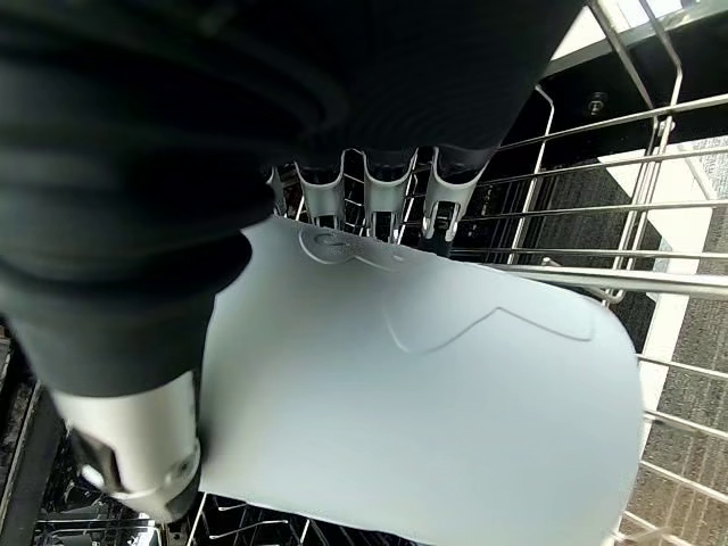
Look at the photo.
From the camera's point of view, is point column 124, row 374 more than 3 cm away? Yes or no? yes
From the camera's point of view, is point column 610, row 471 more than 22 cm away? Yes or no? no
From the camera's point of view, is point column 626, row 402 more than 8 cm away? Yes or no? yes
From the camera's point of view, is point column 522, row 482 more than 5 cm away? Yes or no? yes
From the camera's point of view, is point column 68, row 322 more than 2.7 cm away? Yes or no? yes
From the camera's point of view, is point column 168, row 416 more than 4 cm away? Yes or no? yes
